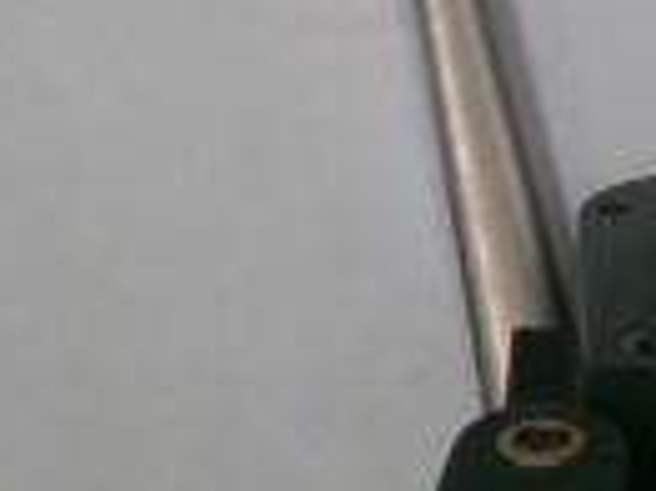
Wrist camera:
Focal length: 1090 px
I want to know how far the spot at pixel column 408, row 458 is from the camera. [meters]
The camera is 0.109 meters from the spot at pixel column 408, row 458.
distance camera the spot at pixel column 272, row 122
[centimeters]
Maybe 11.7 centimeters.
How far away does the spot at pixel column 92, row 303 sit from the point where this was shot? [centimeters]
Its depth is about 12.0 centimeters.
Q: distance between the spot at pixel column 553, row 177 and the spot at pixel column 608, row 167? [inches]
That's roughly 0.2 inches.
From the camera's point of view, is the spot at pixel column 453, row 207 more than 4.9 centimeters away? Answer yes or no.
Yes
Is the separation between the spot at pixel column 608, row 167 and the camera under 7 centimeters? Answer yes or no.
No
